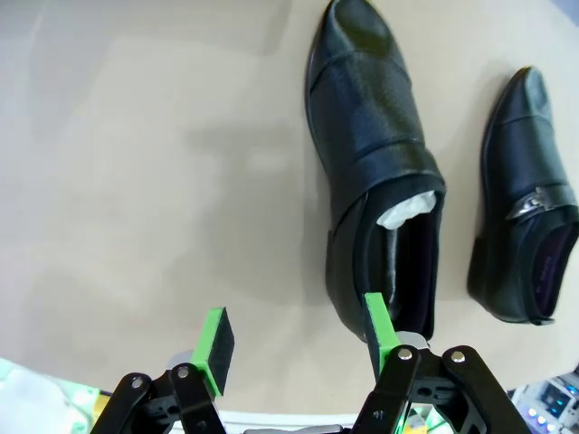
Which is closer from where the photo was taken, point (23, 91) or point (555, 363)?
point (23, 91)

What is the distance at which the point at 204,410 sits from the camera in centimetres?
8.4

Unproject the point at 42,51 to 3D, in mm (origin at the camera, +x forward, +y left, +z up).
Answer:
(189, 210, 143)

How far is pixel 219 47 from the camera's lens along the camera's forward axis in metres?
0.225

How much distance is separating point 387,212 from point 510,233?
0.159 m

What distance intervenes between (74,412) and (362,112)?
0.553 metres

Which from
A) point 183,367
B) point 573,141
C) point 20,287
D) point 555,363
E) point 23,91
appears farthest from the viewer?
point 555,363

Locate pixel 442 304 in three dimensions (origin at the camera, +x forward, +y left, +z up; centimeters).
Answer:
(31.8, -15.9, -8.7)

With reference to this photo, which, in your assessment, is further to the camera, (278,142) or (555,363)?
(555,363)

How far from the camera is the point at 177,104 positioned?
0.228 m

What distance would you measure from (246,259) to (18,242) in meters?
0.207

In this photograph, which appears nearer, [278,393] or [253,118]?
[253,118]

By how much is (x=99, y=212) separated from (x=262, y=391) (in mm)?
221

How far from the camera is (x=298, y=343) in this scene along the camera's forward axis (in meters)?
0.288

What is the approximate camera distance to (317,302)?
284 millimetres

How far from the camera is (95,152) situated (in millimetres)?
220

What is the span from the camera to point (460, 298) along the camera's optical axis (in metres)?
0.323

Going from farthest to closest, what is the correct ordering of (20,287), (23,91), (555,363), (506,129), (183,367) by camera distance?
(555,363) → (506,129) → (20,287) → (23,91) → (183,367)

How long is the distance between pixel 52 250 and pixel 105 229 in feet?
0.187

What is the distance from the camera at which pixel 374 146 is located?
0.636ft

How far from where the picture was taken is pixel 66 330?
0.238 m

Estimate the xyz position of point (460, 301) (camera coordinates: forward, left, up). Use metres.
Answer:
(0.323, -0.184, -0.087)

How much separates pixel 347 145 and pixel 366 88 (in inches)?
1.67
